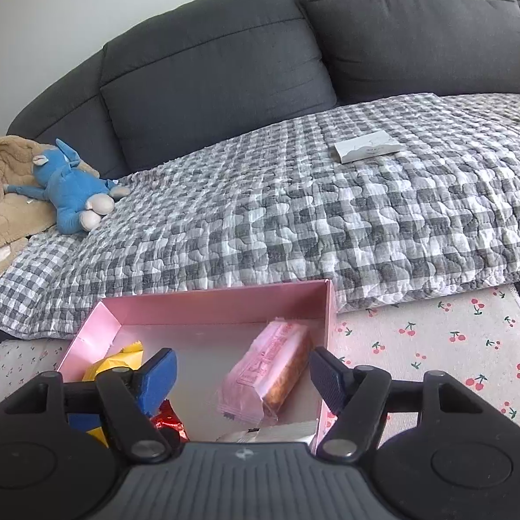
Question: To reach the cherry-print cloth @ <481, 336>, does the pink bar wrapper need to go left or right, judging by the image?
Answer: right

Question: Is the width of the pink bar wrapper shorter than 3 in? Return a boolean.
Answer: true

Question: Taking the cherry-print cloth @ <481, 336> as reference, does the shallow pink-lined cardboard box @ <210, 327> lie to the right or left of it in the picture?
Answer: left

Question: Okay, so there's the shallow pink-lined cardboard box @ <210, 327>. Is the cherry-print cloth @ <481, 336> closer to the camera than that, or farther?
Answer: closer

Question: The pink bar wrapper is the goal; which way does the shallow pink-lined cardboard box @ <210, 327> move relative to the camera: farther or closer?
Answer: closer

